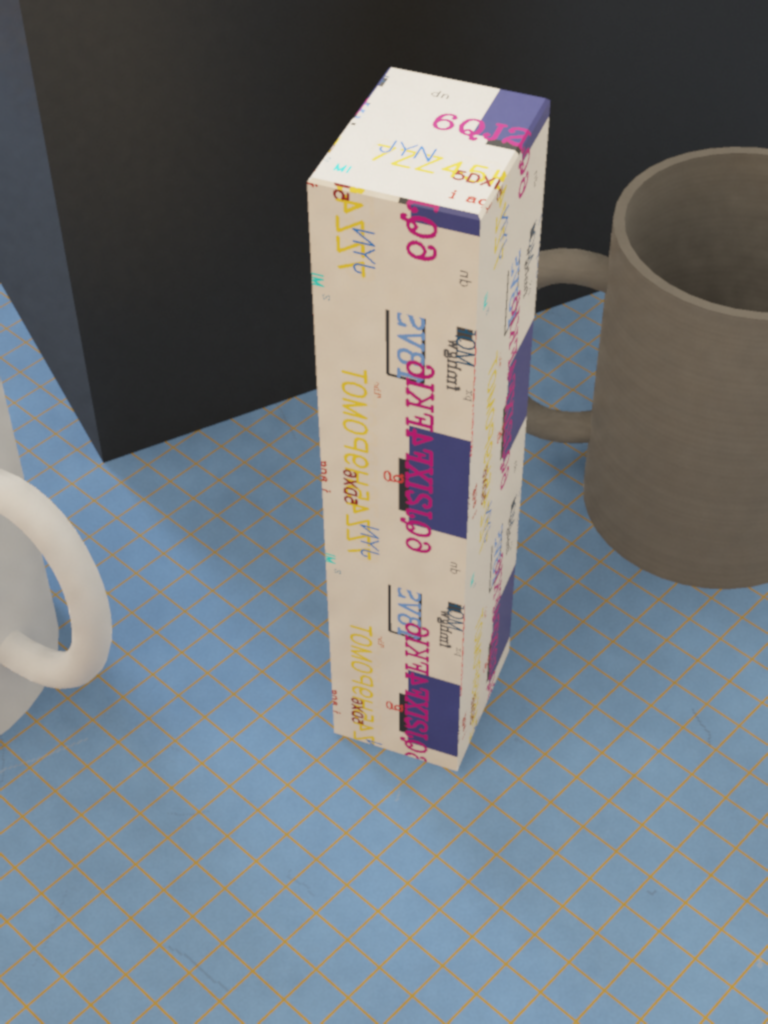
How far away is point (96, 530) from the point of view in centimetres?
51.4

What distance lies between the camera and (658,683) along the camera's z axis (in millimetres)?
471

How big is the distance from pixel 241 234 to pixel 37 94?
3.32 inches

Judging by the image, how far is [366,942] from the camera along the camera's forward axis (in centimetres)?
41.4

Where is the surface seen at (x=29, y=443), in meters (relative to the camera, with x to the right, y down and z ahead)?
(-0.117, -0.023, 0.542)

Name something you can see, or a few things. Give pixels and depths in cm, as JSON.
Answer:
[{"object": "box", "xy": [424, 398], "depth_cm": 35.6}]

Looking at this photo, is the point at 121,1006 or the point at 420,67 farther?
the point at 420,67

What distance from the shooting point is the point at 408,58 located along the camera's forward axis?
48.7 cm

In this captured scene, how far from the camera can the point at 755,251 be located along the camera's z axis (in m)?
0.496

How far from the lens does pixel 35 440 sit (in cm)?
54.3

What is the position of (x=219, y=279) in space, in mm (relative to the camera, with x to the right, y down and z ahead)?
(-51, -72, 508)

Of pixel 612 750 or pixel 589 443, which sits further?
pixel 589 443

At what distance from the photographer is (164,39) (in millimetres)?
444

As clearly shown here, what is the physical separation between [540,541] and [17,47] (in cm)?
21.1

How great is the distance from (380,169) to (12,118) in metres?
0.189

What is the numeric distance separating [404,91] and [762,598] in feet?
0.706

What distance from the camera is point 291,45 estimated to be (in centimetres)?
46.4
